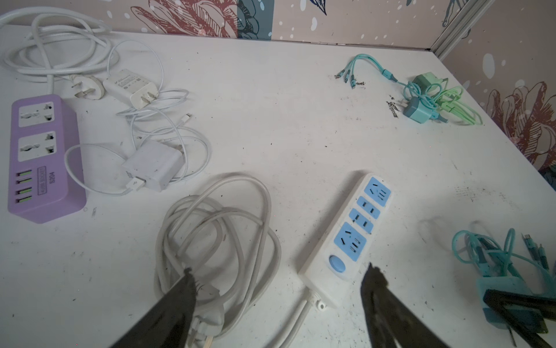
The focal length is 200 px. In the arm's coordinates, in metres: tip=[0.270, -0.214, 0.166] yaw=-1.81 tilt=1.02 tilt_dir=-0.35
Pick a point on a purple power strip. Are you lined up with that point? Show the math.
Purple power strip: pixel (45, 195)
Where the gripper would land, going straight down: (249, 291)
Gap right in the picture ≈ -0.224 m
Gap up in the picture ≈ 0.082 m
Picture right, in the arm's axes = (cos(yaw), sin(yaw)) = (cos(-1.81), sin(-1.81)) = (-0.237, -0.972)
Picture up, in the arm's axes = (-sin(yaw), cos(yaw)) = (0.972, -0.237)
Move = gap right × picture right + gap up × picture up = -0.224 × (-0.237, -0.972) + 0.082 × (0.972, -0.237) = (0.133, 0.198) m
Goal = tip + move = (0.270, -0.214) + (0.133, 0.198) = (0.403, -0.016) m
Length of the move = √(0.133² + 0.198²) = 0.239 m
Lined up (within 0.02 m)? 0.239 ≥ 0.02, so no
